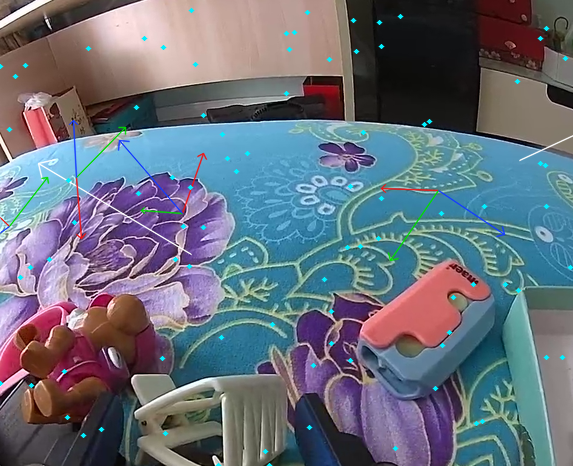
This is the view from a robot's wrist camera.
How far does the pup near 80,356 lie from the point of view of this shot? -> 0.111 metres
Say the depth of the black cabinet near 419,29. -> 0.954 metres
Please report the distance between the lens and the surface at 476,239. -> 0.209 metres
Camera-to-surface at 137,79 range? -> 1.367 metres
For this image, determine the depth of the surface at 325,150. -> 0.292 metres
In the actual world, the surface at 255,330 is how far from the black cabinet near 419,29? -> 1.121 metres
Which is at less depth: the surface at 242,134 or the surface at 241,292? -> The surface at 241,292
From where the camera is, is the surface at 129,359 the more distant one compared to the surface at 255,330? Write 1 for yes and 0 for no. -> 0
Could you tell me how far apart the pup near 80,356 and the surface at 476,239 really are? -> 0.218 metres
